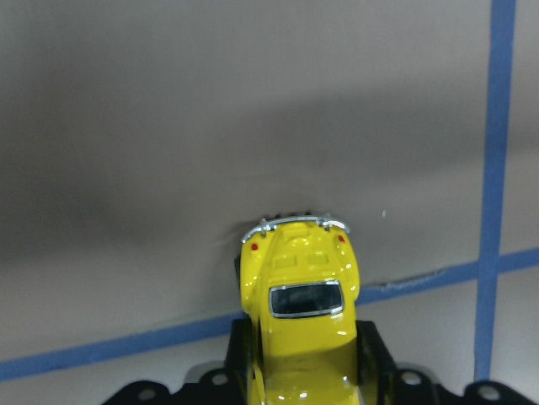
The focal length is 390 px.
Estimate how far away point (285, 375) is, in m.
0.112
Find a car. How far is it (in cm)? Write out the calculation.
Position in the image: (298, 265)
Endpoints: (244, 310), (355, 309)
Apparent size = sqrt((355 - 244)**2 + (310 - 309)**2) = 111 px
Physical size ~ 4.1 cm
Distance = focal length * physical size / apparent size = 390 * 4.1 / 111 = 14.4 cm
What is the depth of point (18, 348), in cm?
16.6
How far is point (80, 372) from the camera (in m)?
0.175
